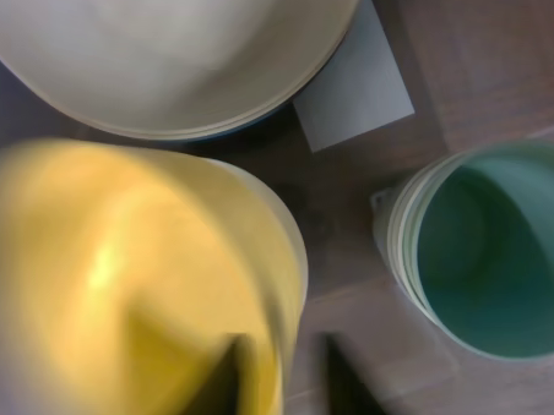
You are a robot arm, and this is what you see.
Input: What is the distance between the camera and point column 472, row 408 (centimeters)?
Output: 26.6 centimeters.
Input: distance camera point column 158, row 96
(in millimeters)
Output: 239 millimeters.
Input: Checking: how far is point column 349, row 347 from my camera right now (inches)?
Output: 10.5 inches.
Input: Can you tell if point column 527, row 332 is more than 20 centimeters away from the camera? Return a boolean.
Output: False
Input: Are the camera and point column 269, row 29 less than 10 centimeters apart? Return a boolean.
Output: False
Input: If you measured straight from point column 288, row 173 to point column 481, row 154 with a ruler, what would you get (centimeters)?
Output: 13.7 centimeters.
